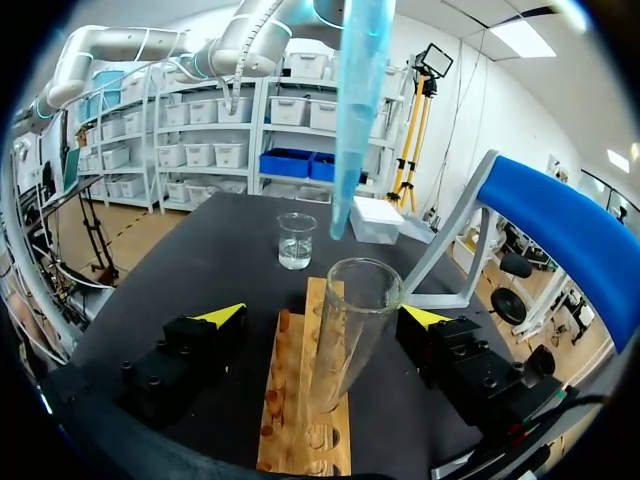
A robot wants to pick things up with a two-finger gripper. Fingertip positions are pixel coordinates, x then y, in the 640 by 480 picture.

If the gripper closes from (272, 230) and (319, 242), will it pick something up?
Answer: Yes

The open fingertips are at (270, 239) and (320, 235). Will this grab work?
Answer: Yes

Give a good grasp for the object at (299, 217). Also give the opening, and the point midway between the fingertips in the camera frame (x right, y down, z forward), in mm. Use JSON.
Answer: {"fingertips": [[270, 234], [319, 238]], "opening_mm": 86, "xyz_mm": [-50, 5, 363]}

